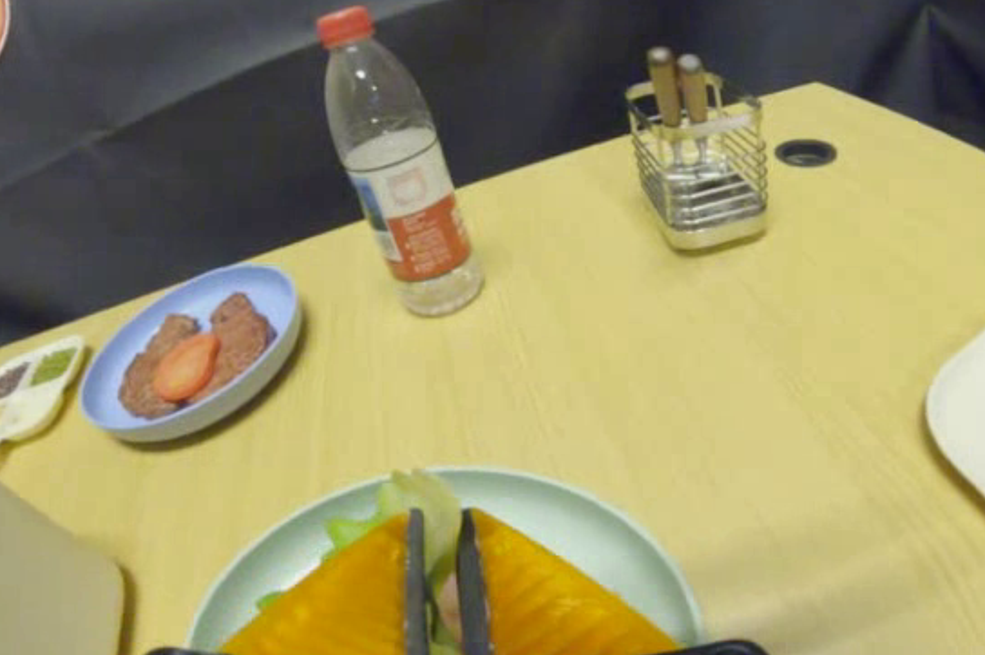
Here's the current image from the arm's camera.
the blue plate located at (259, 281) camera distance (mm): 501
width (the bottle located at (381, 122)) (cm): 6
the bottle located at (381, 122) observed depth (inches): 13
